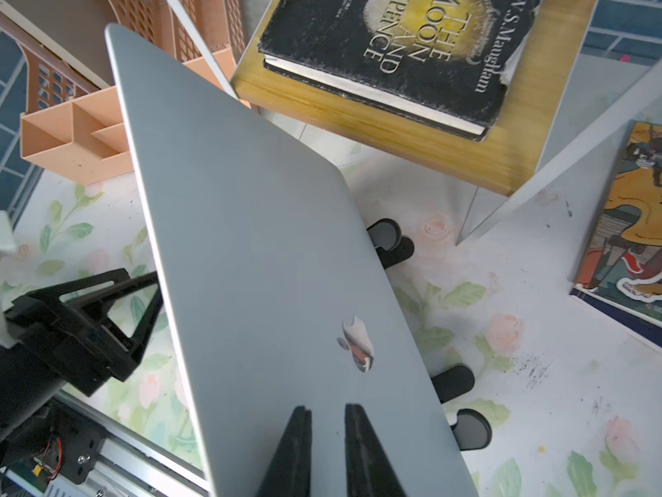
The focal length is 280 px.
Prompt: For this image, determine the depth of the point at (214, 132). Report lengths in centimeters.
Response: 13.6cm

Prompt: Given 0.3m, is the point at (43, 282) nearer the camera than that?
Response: Nope

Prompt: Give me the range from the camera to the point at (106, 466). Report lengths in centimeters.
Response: 37.1cm

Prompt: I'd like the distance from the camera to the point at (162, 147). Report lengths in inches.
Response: 4.1in

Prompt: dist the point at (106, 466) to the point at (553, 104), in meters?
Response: 0.654m

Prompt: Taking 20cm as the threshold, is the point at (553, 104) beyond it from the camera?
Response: Yep

